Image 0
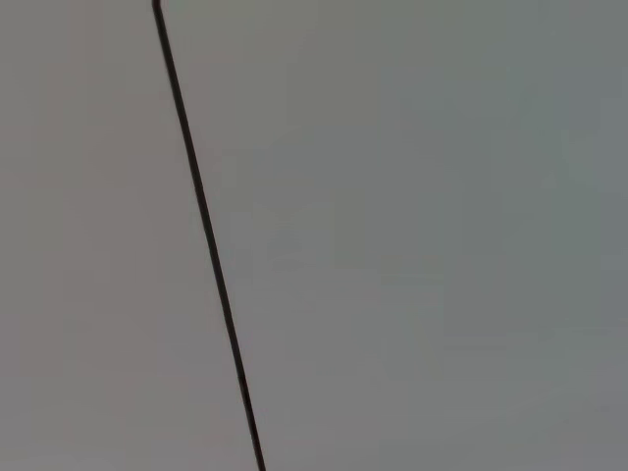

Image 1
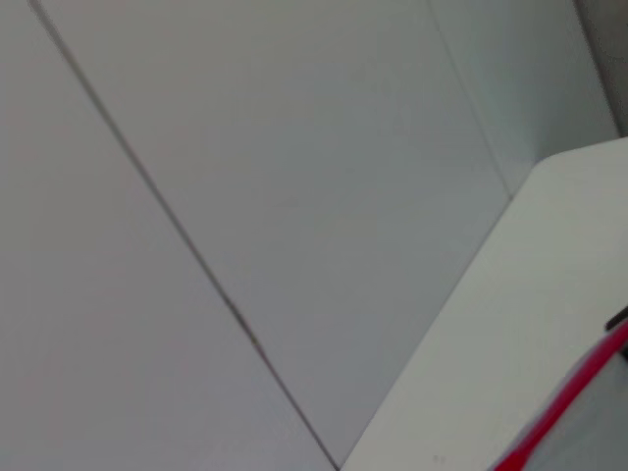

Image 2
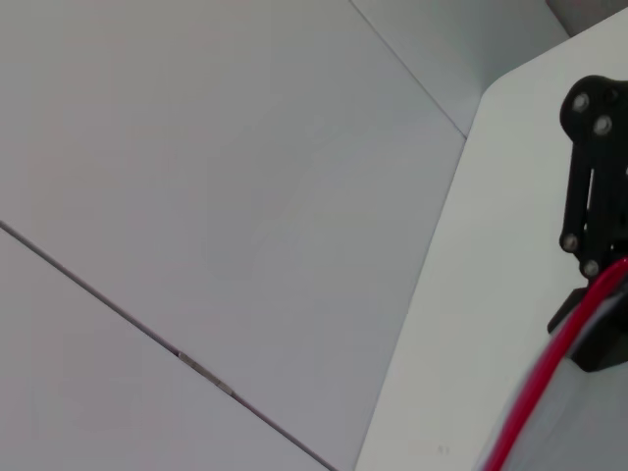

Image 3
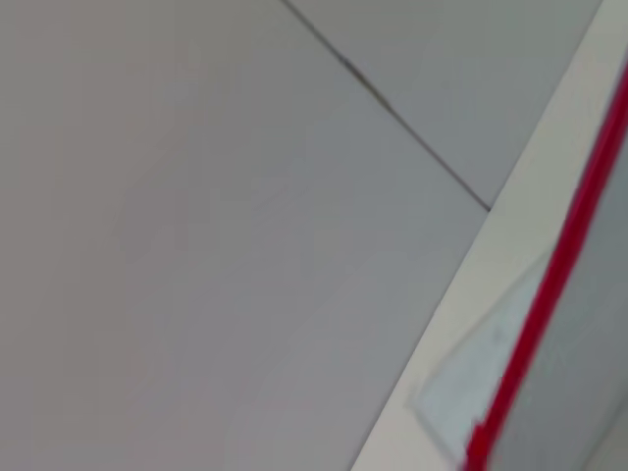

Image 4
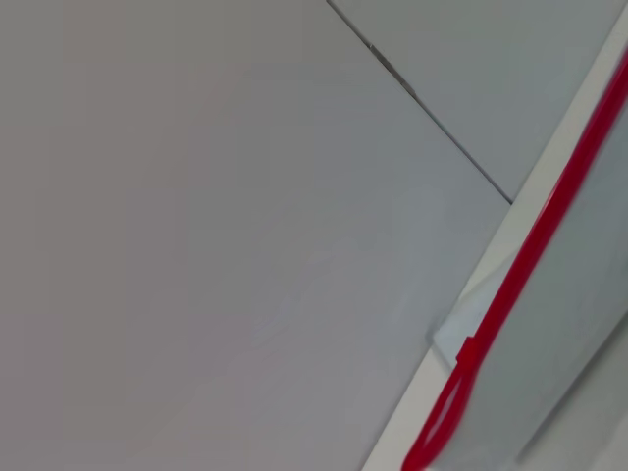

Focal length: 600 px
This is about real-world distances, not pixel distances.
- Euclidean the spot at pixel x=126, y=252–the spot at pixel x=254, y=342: 10 centimeters
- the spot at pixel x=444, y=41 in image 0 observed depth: 29 centimeters
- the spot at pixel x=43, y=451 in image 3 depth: 31 centimeters
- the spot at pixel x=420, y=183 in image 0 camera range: 30 centimeters
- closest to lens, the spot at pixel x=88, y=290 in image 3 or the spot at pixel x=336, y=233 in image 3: the spot at pixel x=88, y=290 in image 3
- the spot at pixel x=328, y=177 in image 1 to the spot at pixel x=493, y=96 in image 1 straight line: 29 centimeters
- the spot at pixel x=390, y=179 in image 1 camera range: 54 centimeters
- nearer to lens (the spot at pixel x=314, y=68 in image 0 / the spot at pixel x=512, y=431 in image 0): the spot at pixel x=314, y=68 in image 0
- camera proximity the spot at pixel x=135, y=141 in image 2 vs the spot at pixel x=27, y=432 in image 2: the spot at pixel x=27, y=432 in image 2
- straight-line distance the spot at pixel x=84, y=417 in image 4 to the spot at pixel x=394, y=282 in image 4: 21 centimeters
